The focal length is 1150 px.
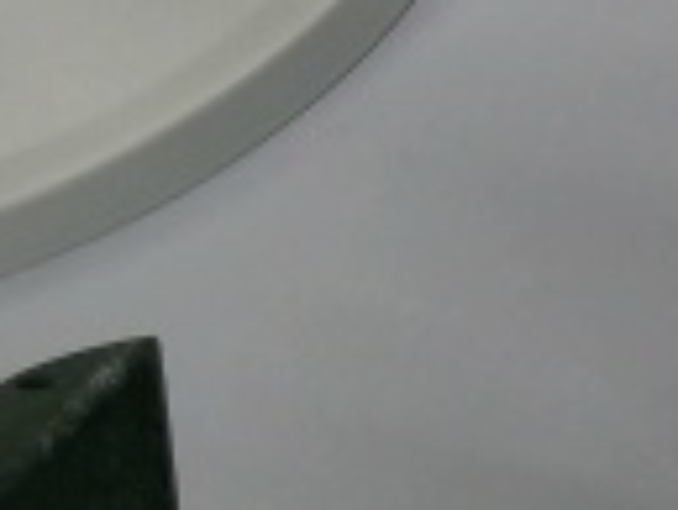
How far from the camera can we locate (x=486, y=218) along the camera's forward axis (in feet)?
0.506

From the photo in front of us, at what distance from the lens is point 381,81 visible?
175mm

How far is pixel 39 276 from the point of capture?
0.169 m

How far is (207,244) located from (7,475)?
93 millimetres

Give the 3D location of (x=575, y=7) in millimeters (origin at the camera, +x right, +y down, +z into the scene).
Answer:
(36, -38, 174)

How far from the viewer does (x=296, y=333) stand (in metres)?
0.152

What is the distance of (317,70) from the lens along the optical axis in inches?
6.85

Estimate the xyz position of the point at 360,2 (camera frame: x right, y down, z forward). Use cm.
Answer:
(0.4, -3.8, 17.6)

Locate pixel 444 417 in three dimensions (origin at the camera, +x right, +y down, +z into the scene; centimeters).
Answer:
(1.3, 2.0, 13.8)

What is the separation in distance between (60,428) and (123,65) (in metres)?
0.107

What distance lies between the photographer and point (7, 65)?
0.184 metres

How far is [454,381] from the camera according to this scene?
0.141 metres

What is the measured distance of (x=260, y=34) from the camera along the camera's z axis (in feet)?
0.569

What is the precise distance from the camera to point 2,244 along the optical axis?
16.8cm
